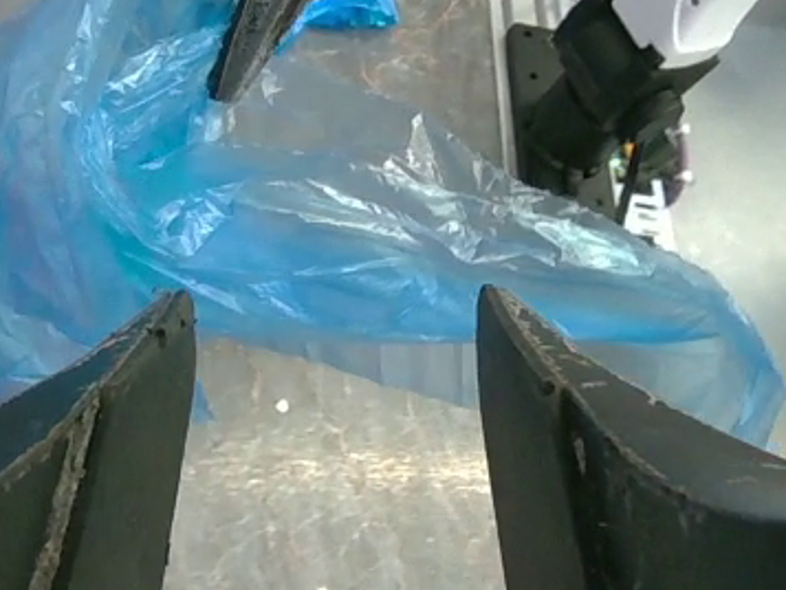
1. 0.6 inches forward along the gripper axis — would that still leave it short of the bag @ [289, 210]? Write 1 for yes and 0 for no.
1
